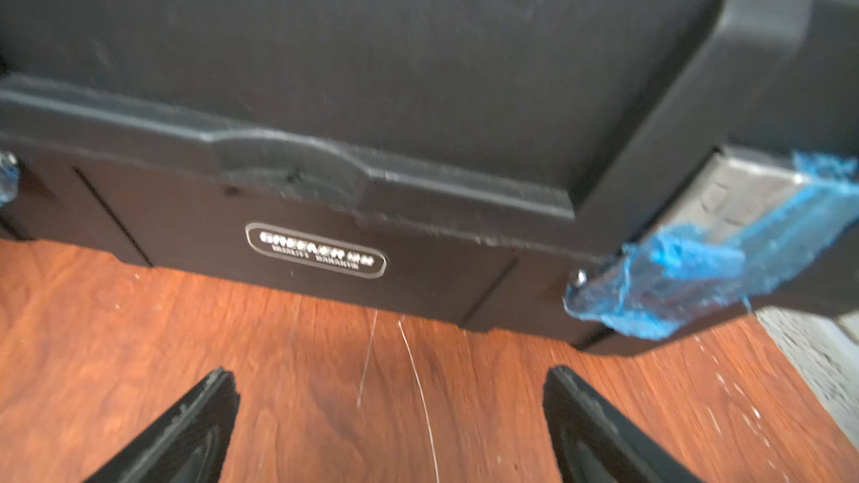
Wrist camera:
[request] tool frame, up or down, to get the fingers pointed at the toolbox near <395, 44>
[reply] Up
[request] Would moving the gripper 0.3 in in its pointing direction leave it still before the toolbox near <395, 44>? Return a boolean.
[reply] True
